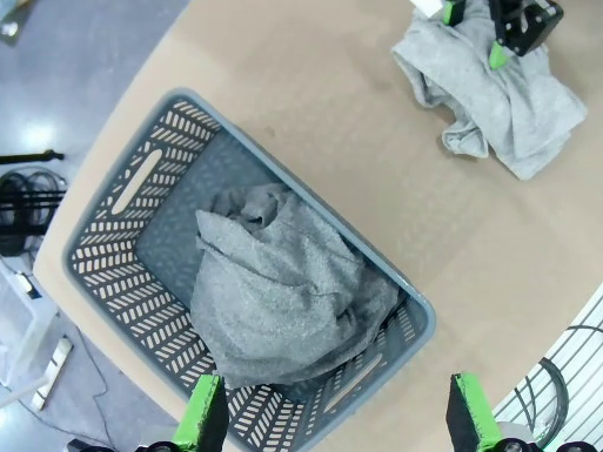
What's the depth to the point at <13, 226> in centimetres? About 130.1 cm
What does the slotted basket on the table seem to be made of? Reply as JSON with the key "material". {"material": "plastic"}
How much further from the lens than the point at <82, 228> is the point at <172, 75> in centimetres? About 10.1 cm
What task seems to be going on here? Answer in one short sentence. Grey cloth items seem to be being handled at a table with a basket, perhaps as part of sorting laundry.
Let me know the depth of the crumpled grey garment at <504, 96>. (in centimetres) About 35.8 cm
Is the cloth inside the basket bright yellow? No, it's grey.
Estimate how far the crumpled grey garment at <504, 96> lies from the point at <172, 75> in the physical scene. (in centimetres) About 37.3 cm
